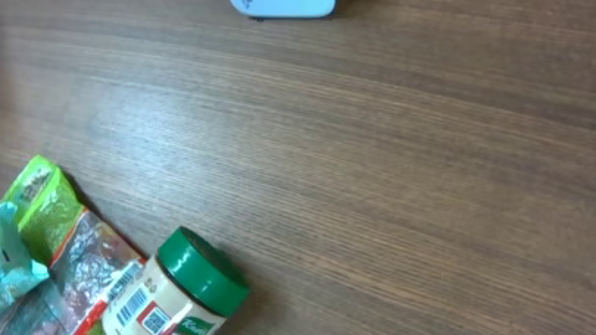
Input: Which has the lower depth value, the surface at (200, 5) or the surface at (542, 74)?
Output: The surface at (542, 74).
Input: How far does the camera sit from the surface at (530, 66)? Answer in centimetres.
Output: ~35.4 cm.
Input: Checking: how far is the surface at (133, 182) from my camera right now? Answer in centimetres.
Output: ~39.4 cm.
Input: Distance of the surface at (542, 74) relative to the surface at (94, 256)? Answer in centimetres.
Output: ~35.5 cm.
